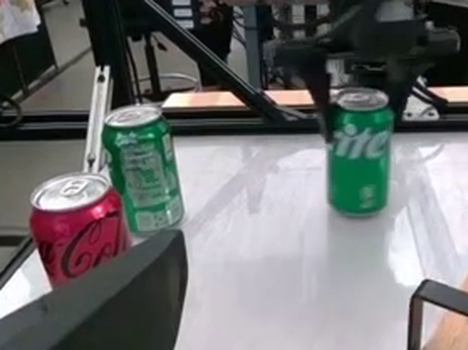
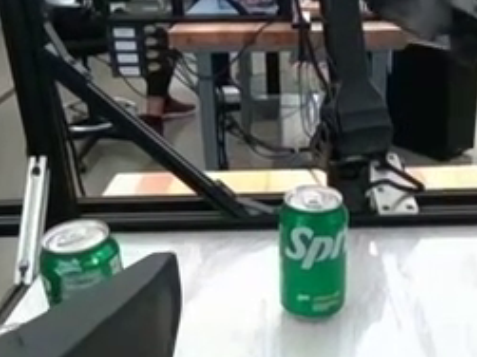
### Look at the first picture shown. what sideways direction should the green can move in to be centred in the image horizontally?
left

